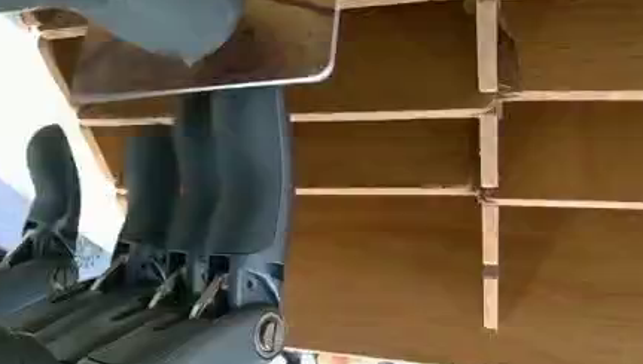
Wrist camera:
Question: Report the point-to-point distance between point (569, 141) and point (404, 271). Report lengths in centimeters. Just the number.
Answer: 6.8

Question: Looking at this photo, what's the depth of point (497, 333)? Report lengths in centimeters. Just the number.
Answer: 19.2

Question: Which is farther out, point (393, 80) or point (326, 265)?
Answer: point (326, 265)

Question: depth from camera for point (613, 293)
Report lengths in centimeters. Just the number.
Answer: 19.2

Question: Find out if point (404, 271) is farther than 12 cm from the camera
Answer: Yes.

